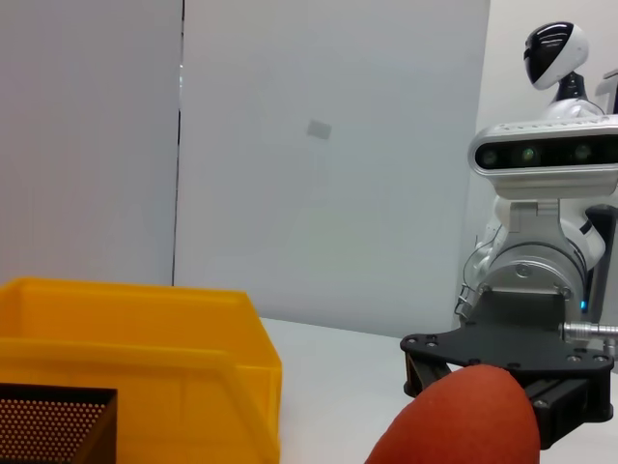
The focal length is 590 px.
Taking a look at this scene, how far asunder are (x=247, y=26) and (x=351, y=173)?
0.24 m

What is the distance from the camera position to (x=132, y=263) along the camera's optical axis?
2.451 ft

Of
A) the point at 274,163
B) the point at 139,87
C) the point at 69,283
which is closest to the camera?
the point at 69,283

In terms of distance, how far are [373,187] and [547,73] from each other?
1394mm

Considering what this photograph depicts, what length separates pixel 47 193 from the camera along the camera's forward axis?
0.57 meters

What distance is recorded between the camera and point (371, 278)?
81.3 centimetres

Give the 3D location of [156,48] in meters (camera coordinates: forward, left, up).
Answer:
(0.746, 0.183, 0.234)

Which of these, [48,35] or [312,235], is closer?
[48,35]

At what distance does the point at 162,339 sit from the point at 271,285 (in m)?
0.37

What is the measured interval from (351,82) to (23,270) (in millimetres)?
458

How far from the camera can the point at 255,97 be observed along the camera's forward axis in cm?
80.1

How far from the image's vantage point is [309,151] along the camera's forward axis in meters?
0.80

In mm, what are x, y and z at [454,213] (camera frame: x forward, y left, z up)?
(781, -201, 29)

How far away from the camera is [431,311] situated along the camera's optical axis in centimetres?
80.5

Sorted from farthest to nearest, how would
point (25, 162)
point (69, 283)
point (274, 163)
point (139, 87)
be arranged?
point (274, 163)
point (139, 87)
point (25, 162)
point (69, 283)

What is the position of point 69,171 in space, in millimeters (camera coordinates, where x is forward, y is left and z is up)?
(601, 237, 64)

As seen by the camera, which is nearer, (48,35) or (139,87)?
(48,35)

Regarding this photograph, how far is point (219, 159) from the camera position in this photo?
2.701 feet

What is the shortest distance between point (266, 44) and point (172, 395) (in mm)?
556

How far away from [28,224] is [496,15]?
2.18 metres

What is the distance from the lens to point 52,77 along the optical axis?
56.2cm

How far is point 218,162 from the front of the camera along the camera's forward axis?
82.5 cm

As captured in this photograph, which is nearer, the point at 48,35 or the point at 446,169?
the point at 48,35
